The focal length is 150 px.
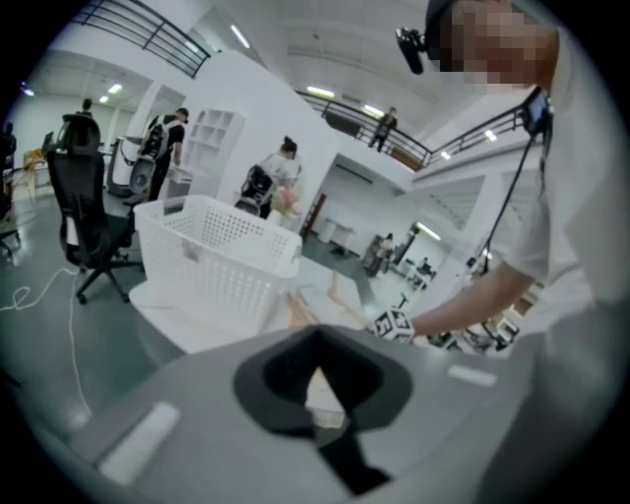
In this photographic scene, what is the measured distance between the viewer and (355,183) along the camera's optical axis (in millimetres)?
4017

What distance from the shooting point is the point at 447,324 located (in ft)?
0.962

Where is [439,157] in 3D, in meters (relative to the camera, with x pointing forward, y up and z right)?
(2.558, 2.286, 2.933)

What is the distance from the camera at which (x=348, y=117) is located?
2.984m

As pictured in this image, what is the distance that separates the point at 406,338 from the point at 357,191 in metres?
4.414

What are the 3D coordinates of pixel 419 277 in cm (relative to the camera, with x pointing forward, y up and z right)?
(438.6, -82.9, 348.7)

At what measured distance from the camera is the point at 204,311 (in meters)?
0.269

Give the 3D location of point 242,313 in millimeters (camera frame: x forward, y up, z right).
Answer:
(271, -124, -150)

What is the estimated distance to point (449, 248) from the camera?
4.201 m

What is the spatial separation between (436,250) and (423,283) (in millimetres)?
1245

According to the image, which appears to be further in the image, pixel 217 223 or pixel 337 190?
pixel 337 190

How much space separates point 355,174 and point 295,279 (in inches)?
164.91

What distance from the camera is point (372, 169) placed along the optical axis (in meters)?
3.076

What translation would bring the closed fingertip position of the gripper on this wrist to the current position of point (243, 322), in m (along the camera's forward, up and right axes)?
(0.173, -0.097, -0.164)

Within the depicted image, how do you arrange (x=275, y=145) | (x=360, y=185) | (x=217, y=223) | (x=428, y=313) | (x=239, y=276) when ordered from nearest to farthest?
(x=239, y=276)
(x=428, y=313)
(x=217, y=223)
(x=275, y=145)
(x=360, y=185)

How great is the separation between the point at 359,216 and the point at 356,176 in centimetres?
116.7

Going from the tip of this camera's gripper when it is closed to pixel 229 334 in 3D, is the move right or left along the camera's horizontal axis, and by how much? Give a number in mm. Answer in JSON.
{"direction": "left", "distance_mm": 212}

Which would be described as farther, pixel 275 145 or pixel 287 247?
pixel 275 145

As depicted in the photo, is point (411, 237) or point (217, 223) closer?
point (217, 223)

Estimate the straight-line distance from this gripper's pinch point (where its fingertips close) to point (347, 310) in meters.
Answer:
0.536

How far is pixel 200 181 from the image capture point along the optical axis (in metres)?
1.881

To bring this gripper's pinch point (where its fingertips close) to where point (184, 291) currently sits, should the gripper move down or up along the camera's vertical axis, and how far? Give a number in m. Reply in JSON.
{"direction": "down", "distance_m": 0.029}

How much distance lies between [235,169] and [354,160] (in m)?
2.536

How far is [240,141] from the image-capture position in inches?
77.70

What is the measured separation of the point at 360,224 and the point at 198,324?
4.550 m

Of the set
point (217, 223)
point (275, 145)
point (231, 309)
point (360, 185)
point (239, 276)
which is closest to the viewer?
point (239, 276)

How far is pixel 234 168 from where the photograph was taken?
213.2 cm
